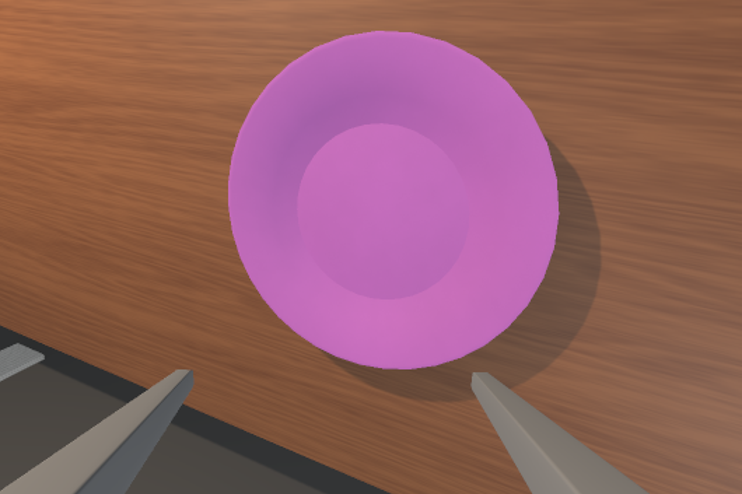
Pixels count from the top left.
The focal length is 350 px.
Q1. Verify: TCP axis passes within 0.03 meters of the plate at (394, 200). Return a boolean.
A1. False

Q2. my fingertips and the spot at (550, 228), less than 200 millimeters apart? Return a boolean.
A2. True

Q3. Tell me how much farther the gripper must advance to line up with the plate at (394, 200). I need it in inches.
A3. 4.8 inches

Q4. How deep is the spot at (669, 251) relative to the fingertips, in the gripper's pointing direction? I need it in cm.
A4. 6.9 centimeters

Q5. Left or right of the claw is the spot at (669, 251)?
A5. Right

